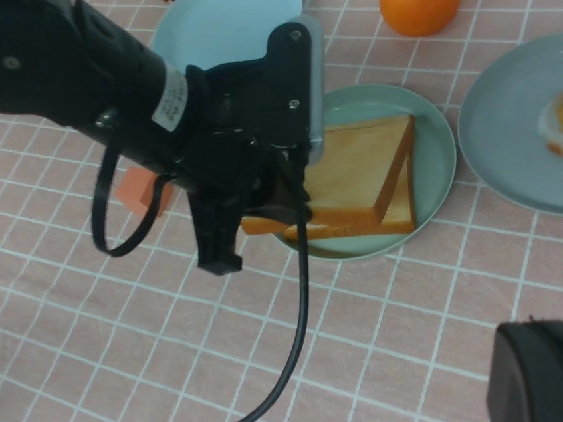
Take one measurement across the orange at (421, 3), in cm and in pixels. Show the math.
Real span ≈ 7.5 cm
Opposite edges: (379, 3), (458, 3)
Span in pixels = 458 - 379 = 79 px
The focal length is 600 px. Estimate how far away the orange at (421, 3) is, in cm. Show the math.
Depth = focal length × real span / span in pixels = 600 × 7.5 / 79 = 57.0 cm
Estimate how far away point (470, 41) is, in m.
0.587
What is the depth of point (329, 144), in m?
0.521
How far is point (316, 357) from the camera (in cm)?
48.5
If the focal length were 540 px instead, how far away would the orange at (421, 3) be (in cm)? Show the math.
Depth = focal length × real span / span in pixels = 540 × 7.5 / 79 = 51.3 cm
